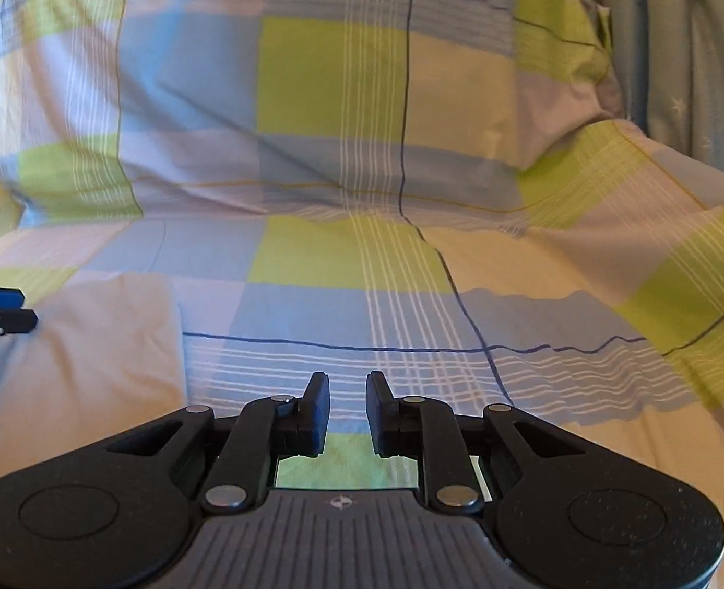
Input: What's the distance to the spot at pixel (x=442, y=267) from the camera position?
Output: 34.1 cm.
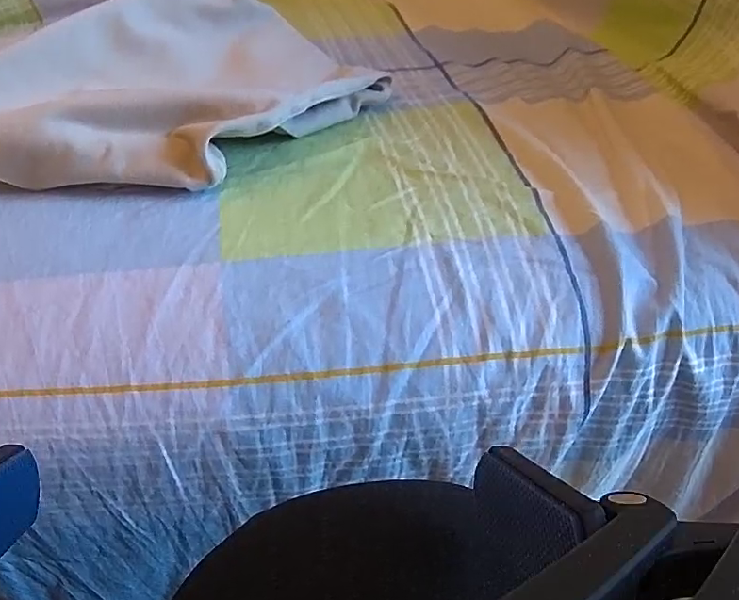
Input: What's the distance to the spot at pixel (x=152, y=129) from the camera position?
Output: 34.4 cm.
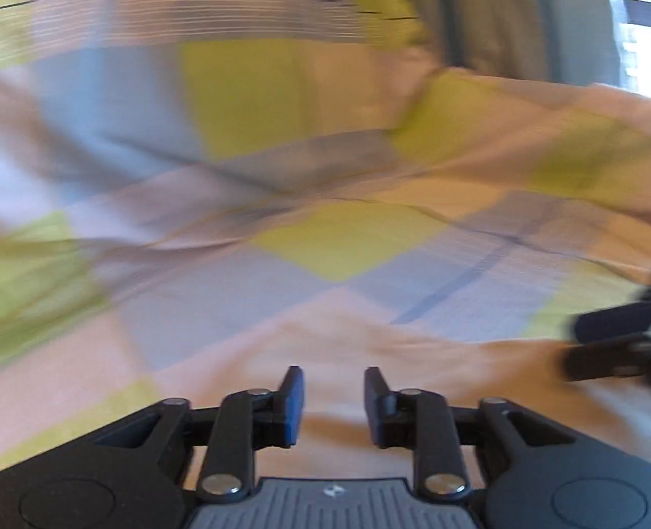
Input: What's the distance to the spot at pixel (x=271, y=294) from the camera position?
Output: 30.0 cm.
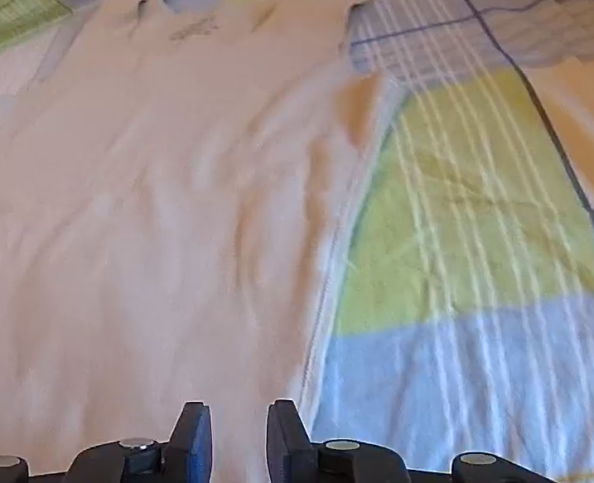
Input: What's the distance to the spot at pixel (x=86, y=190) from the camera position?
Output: 27.9 cm.
